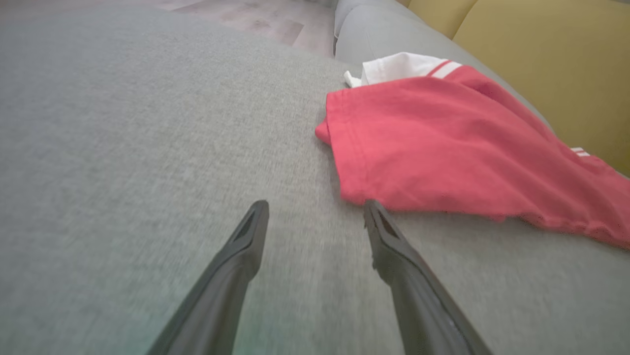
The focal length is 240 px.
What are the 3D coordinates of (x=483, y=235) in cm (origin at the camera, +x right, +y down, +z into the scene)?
(10.8, 3.1, 15.3)

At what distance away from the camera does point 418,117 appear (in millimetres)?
166

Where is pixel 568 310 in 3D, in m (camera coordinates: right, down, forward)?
(0.151, 0.073, 0.134)

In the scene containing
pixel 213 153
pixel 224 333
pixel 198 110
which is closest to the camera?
pixel 224 333

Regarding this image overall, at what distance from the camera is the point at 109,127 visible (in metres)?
0.131

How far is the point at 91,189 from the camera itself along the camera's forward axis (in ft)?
0.350

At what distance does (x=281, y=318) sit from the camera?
0.096 metres

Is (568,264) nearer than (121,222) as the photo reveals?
No

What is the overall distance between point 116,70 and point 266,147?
130mm

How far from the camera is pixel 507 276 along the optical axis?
5.42 inches

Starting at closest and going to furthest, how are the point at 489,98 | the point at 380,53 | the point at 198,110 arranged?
the point at 198,110 < the point at 489,98 < the point at 380,53

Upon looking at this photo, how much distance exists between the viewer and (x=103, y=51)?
18.6 centimetres

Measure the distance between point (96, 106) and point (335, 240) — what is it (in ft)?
0.531

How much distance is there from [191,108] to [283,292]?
0.435 ft

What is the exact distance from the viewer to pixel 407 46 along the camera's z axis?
663 mm

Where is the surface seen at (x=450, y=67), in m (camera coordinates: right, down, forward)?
(0.112, -0.100, 0.196)

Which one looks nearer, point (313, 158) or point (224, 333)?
point (224, 333)

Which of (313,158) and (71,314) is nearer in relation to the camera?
(71,314)

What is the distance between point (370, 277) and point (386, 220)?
3.7cm

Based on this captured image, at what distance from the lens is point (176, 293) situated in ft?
0.300

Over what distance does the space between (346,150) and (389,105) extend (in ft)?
0.184

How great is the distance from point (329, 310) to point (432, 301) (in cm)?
5.1

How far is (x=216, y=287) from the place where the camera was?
0.213 ft
